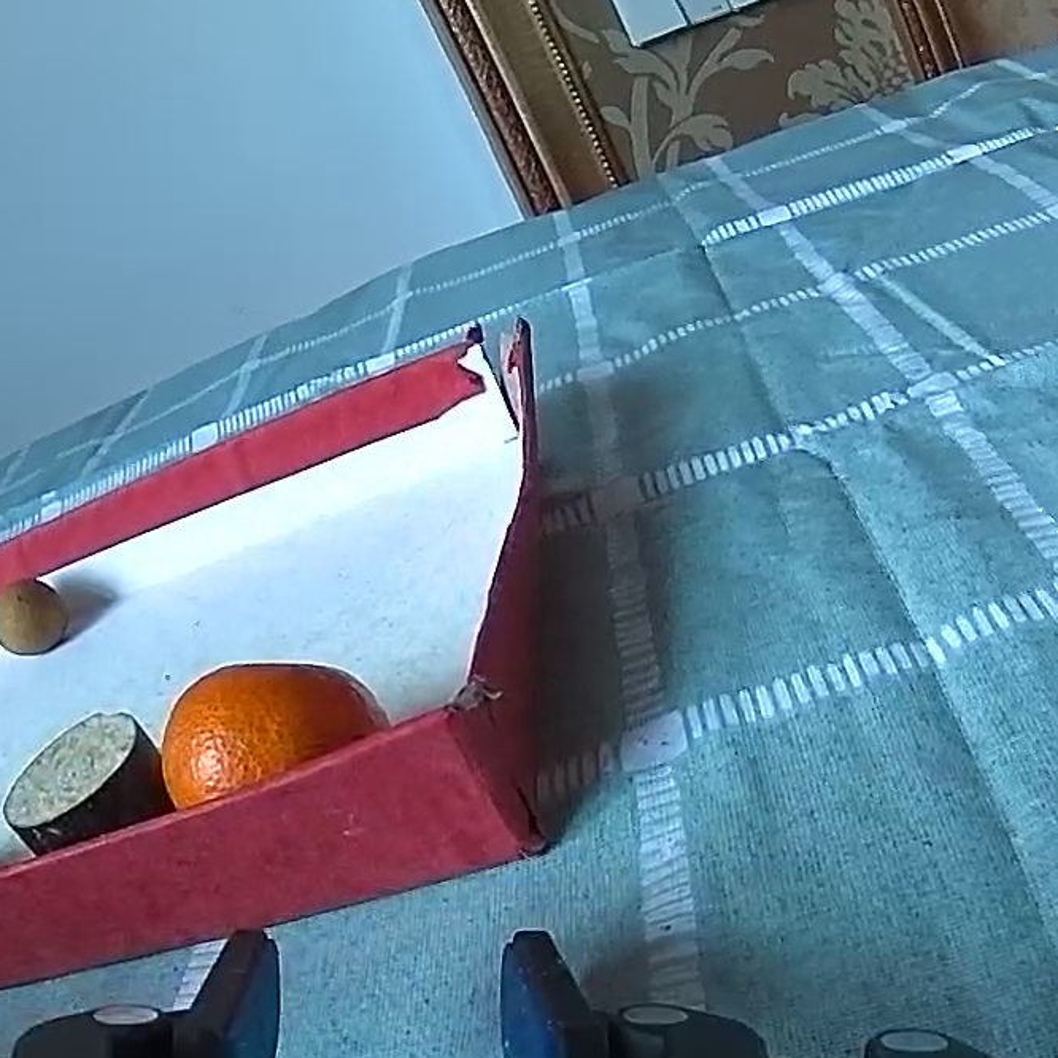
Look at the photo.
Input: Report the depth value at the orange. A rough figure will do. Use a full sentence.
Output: Judging by eye, the orange is 8 in from the camera.
